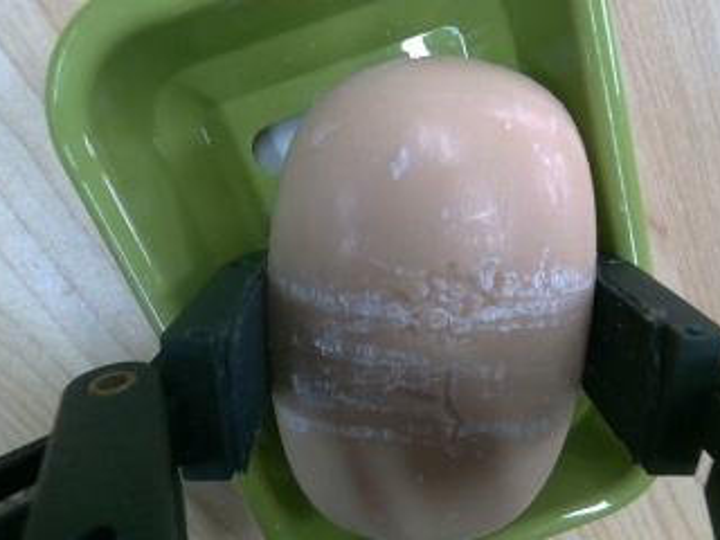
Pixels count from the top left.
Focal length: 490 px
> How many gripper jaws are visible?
Two jaws
> How much further away from here is point [190, 237] than point [379, 174]? Measure in millimetres. No need to be exact. Digits only.
24
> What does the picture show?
A gripper's dark jaws hold a worn, tan bar of soap over a shiny green dish on a light wooden surface.
> Using depth, how far is point [502, 482] from the soap located at [430, 293]? Measure in millimetres. No need to be exact. Digits only.
37
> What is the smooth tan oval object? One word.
Soap
> what is distance of the soap located at [430, 293] to the camera
Measure in millimetres. No need to be exact. Digits only.
72
> how far away is point [61, 50] from the camera in this shot
Measure in millimetres. No need to be exact. Digits only.
77
